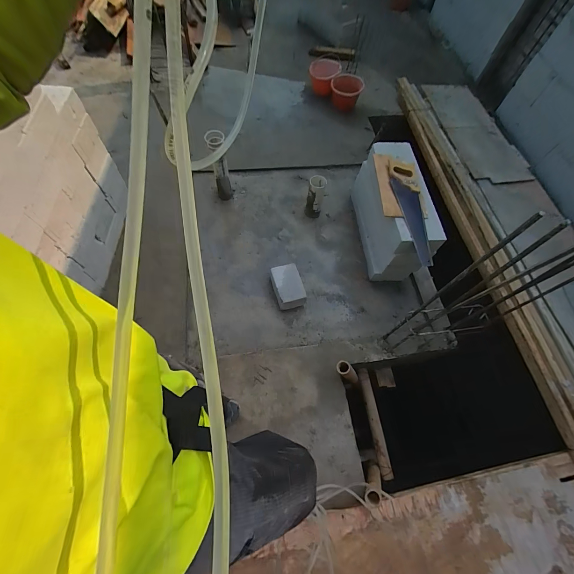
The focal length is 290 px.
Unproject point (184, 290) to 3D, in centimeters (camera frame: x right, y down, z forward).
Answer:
(-53.1, 2.1, 149.8)

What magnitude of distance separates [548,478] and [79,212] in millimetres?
2256

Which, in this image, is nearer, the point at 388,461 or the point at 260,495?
the point at 260,495

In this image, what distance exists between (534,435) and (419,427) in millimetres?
546

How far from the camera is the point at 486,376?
1.625 metres

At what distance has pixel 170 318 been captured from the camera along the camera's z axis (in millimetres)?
1459

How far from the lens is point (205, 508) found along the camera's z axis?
0.385 metres

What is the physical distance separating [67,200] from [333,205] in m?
1.337

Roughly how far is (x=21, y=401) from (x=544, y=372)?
183.9 centimetres

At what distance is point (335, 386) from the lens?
1.281 metres

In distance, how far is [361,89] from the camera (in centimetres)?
200.6

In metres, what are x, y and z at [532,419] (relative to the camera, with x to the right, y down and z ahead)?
(1.263, 0.685, 1.484)

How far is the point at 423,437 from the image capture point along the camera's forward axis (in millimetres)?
1723

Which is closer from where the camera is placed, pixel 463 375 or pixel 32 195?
pixel 32 195

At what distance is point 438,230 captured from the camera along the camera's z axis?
1241 mm

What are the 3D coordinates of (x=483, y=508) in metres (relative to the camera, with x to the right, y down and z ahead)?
(0.738, 0.833, 1.083)

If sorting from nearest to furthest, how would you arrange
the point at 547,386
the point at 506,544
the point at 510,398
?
the point at 506,544 < the point at 547,386 < the point at 510,398

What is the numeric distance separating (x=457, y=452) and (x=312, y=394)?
1.034 metres

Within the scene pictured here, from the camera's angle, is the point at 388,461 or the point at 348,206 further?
the point at 348,206

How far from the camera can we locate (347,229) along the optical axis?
1.724 m

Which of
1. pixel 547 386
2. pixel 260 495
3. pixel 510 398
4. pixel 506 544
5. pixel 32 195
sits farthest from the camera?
pixel 510 398

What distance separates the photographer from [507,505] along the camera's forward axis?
3.596 ft

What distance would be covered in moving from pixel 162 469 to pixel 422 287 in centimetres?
157.2
